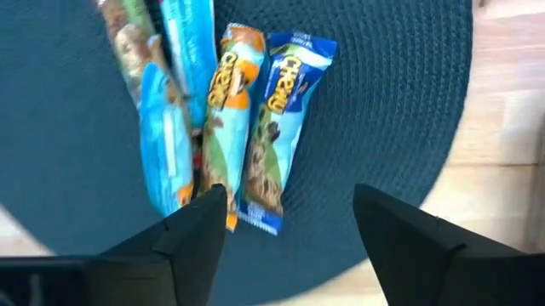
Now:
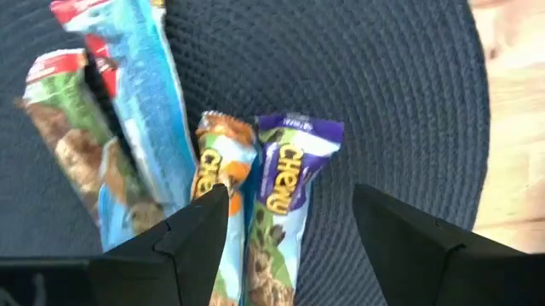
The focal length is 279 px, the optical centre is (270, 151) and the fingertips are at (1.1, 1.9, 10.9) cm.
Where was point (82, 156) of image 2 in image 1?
[133, 46]
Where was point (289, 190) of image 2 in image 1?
[287, 92]
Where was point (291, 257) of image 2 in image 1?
[284, 159]
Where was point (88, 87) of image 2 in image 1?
out of view
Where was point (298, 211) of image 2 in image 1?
[293, 115]
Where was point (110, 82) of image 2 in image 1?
out of view
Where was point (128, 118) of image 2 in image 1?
[170, 18]
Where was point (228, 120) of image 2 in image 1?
[247, 30]
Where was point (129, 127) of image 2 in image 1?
[171, 25]
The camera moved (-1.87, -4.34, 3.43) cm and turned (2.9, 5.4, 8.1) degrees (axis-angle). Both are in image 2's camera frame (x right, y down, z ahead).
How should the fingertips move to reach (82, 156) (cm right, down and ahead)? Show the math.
Match in image 1: (133, 46)
Lens distortion: small
Without the rotation = (133, 46) rotated by (-2.9, -5.4, -8.1) degrees = (88, 79)
Disparity in y = 79 - 156 = -77 px
Pixels from centre = 79 - 151 = -72 px
Depth = (focal length * move down - pixels from centre * move ahead) / disparity = (279 * (-4.34) - (-72) * 3.43) / (-77) = (-1210.86 - (-246.96)) / (-77) = -963.9 / (-77) = 12.5 cm
Right of the camera ≈ -8.6 cm
Down from the camera ≈ 0.3 cm
From the fingertips = (right, down, depth) - fingertips = (-8.6, 0.3, 12.5) - (1.1, 1.9, 10.9) = (-9.7, -1.6, 1.6) cm
Between the fingers? no
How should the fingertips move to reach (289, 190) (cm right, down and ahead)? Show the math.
Match in image 1: (287, 92)
Lens distortion: small
Without the rotation = (287, 92) rotated by (-2.9, -5.4, -8.1) degrees = (253, 107)
Disparity in y = 107 - 190 = -83 px
Pixels from centre = 107 - 151 = -44 px
Depth = (focal length * move down - pixels from centre * move ahead) / disparity = (279 * (-4.34) - (-44) * 3.43) / (-83) = (-1210.86 - (-150.92)) / (-83) = -1059.94 / (-83) = 12.8 cm
Right of the camera = (x - centre x) * depth / focal length = (289 - 270) * 12.8 / 279 = 0.9 cm
Down from the camera = (y - centre y) * depth / focal length = (190 - 151) * 12.8 / 279 = 1.8 cm
From the fingertips = (right, down, depth) - fingertips = (0.9, 1.8, 12.8) - (1.1, 1.9, 10.9) = (-0.2, -0.1, 1.9) cm
Between the fingers? no
